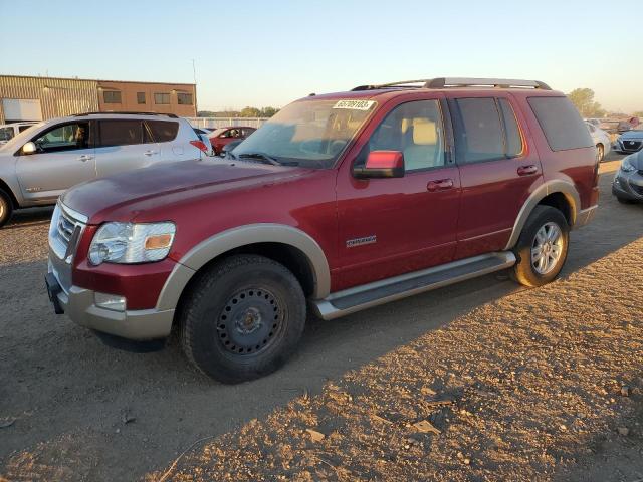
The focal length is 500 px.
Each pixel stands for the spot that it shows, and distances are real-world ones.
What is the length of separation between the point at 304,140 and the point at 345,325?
1558 millimetres

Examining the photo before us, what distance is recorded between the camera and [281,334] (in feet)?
11.2

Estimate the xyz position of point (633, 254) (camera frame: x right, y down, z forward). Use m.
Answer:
(3.80, 0.17, 6.14)

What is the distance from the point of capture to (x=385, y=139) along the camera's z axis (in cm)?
380

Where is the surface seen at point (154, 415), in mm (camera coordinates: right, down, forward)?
(-988, 1029, 2979)

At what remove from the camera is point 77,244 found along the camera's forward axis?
301cm

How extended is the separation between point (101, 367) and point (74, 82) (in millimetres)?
50679

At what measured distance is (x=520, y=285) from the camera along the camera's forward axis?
5090 mm

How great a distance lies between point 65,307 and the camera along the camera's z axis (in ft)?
10.3

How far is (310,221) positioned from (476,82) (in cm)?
236

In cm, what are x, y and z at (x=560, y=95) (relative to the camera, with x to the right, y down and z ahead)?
(244, -148, 516)

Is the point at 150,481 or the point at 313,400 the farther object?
the point at 313,400

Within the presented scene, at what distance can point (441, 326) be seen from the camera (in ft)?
13.6

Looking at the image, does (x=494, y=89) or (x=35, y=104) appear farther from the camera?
(x=35, y=104)

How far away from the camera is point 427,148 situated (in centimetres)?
403

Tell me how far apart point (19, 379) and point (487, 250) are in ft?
12.5

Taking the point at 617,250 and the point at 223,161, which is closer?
the point at 223,161

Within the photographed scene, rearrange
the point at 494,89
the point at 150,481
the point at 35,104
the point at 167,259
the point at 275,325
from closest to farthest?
1. the point at 150,481
2. the point at 167,259
3. the point at 275,325
4. the point at 494,89
5. the point at 35,104

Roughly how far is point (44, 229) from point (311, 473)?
278 inches

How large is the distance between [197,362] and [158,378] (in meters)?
0.49

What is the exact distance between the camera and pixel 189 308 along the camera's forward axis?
3.02m

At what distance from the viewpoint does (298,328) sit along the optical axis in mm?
3471

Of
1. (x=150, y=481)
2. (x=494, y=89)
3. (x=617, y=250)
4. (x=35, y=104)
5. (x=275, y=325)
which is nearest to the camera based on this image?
(x=150, y=481)
